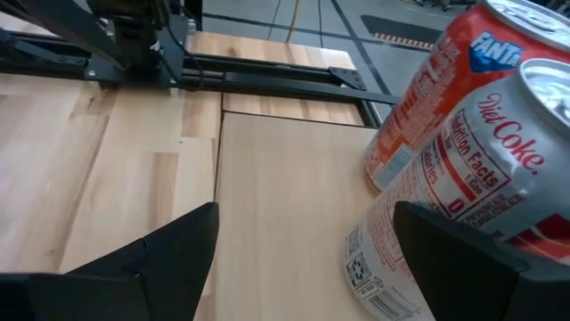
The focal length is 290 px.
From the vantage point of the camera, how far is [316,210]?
18.5 cm

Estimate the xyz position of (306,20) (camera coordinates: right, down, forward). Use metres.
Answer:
(0.201, -1.231, 2.515)

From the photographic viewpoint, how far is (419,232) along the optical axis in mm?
91

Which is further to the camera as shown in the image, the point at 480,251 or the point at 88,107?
the point at 88,107

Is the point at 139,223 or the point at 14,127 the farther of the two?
the point at 14,127

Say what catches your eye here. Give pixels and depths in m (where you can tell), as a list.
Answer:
- red can (427, 98): 0.152 m
- shelf (285, 205): 0.183 m
- silver can (463, 178)

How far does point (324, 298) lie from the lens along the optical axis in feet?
0.497

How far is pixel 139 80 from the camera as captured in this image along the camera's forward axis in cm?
40.7

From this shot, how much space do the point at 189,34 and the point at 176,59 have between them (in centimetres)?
11.4

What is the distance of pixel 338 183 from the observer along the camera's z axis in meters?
0.205

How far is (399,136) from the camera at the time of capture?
6.84 inches

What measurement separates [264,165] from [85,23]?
4.92 inches

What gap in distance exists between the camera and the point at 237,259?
0.508 ft

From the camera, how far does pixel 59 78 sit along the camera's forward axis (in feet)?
1.332

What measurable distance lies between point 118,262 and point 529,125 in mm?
113

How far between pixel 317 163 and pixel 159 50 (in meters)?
0.349

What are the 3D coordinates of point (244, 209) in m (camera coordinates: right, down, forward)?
(-0.024, 0.029, 0.175)

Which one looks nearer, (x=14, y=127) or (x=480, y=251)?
(x=480, y=251)
